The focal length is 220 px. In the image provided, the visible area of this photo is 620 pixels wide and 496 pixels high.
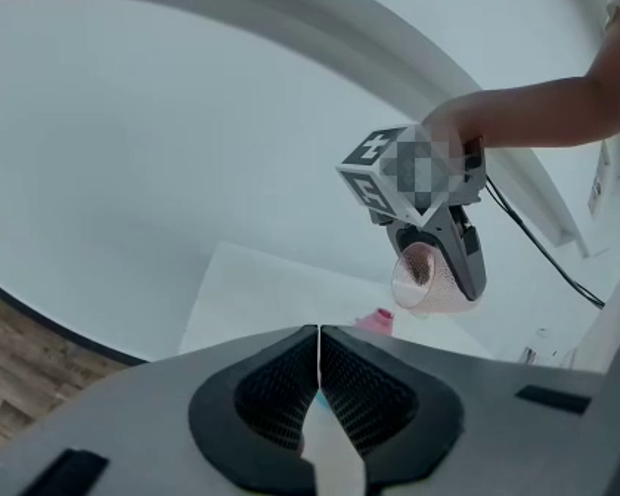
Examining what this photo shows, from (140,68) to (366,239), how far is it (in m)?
0.85

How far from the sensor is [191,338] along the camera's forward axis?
0.943 ft

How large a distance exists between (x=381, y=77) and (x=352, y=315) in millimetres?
674

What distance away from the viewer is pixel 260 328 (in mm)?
366

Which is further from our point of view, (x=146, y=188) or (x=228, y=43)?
(x=146, y=188)

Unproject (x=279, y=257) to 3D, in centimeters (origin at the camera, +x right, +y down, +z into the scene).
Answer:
(-8.8, 2.9, 64.6)

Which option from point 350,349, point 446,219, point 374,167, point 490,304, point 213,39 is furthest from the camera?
point 490,304

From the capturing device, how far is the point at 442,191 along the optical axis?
0.17 m

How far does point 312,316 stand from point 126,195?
60.4 centimetres

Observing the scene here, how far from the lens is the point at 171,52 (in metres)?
0.40

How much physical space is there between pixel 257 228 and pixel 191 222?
0.19 m

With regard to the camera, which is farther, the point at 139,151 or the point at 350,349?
the point at 139,151

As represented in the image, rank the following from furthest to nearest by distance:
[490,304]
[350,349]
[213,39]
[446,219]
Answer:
1. [490,304]
2. [213,39]
3. [446,219]
4. [350,349]

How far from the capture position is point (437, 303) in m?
0.24

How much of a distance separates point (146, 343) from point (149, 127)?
0.75m

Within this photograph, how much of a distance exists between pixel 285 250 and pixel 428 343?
1.553 feet

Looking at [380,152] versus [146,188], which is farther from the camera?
[146,188]

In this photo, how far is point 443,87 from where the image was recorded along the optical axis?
54.7 centimetres

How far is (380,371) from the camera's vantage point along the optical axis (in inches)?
2.70

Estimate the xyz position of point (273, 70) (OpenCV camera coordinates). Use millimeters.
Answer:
(-101, -467, 476)

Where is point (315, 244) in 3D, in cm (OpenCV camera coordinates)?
(1.6, -1.1, 69.4)

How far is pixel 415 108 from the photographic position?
0.58m

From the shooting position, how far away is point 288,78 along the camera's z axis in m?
0.49
